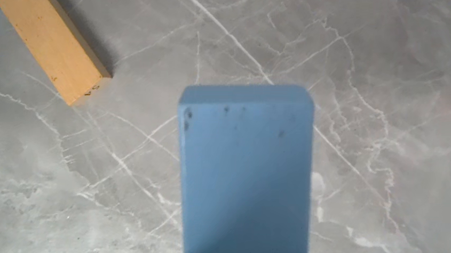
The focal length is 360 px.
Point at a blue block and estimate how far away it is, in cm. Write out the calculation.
Pixel: (245, 128)
Endpoints: (183, 222), (308, 222)
Apparent span = 308 - 183 = 125 px
True span ≈ 2.8 cm
Distance = focal length · true span / apparent span = 360 · 2.8 / 125 = 8.1 cm
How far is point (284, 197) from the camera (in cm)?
7.8
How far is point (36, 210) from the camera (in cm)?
21.1
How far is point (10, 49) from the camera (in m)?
0.218
